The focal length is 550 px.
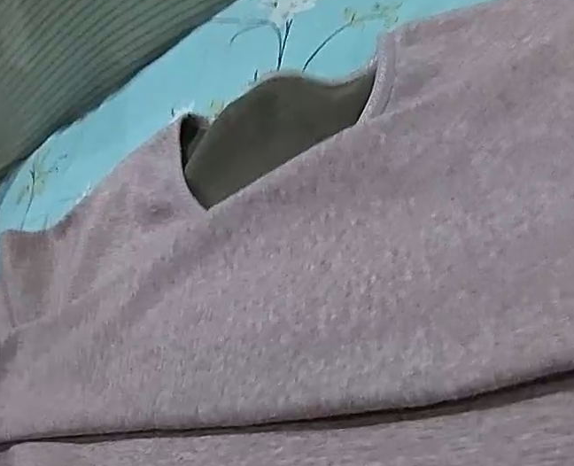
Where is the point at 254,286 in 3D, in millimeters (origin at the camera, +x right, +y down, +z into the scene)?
(-15, 25, 258)

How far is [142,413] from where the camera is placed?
0.248 metres

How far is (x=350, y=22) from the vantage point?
14.44 inches

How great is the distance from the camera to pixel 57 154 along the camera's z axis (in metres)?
0.557

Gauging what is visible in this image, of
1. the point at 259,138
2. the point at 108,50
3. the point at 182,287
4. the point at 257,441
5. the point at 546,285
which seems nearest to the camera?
the point at 546,285

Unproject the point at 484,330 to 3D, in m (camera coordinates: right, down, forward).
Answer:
(0.066, 0.031, 0.172)

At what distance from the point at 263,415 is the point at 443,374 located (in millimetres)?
77

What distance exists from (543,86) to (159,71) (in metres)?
0.367

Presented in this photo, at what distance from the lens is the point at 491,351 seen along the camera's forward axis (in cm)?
16.5

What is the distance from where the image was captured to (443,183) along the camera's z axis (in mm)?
230

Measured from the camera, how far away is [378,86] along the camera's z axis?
11.61 inches

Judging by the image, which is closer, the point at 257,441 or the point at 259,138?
the point at 257,441

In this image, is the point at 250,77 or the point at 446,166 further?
the point at 250,77

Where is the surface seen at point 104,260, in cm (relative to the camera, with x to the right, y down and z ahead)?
(-12.8, 1.6, 37.1)

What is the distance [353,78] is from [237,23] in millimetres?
175

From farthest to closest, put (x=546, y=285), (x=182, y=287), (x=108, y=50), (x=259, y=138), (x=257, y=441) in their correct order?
(x=108, y=50) > (x=259, y=138) > (x=182, y=287) > (x=257, y=441) > (x=546, y=285)

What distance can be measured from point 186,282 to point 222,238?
0.031 metres

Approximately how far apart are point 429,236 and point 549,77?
97 millimetres

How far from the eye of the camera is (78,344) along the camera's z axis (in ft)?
1.056

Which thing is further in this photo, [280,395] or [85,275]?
[85,275]

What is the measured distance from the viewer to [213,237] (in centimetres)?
30.1

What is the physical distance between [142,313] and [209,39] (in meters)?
0.269

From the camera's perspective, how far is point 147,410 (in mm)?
246
